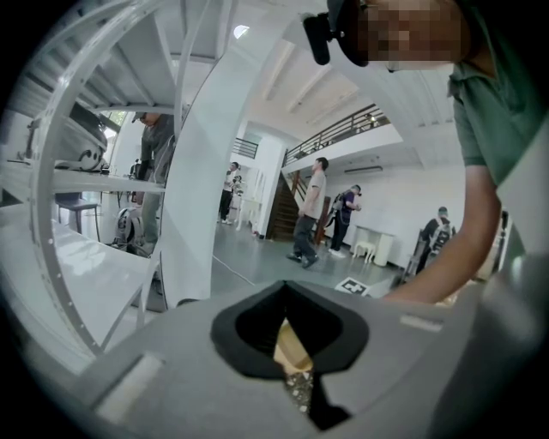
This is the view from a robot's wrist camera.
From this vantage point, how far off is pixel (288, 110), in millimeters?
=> 4735 mm.
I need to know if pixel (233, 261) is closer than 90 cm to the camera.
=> No.
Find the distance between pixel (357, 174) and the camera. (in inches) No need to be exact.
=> 139 in.
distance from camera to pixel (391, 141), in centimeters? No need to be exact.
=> 170 cm.
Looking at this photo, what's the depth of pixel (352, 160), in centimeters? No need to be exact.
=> 315 cm.
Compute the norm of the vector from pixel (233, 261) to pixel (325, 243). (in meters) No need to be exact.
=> 2.80 m.
